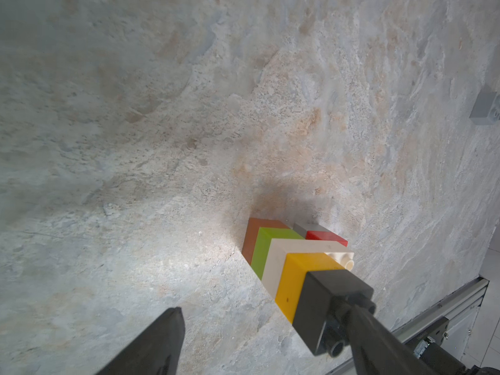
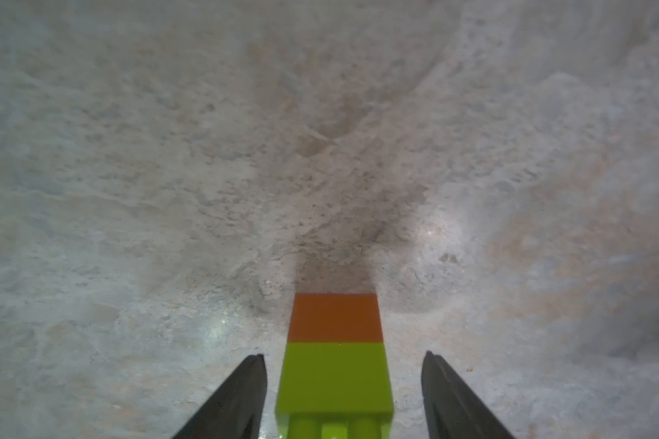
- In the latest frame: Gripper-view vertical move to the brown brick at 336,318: Up
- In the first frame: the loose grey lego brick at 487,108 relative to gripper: Right: 29.1 cm / up: 6.1 cm / forward: 23.1 cm
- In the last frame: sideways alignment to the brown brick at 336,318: Left: 0.3 cm
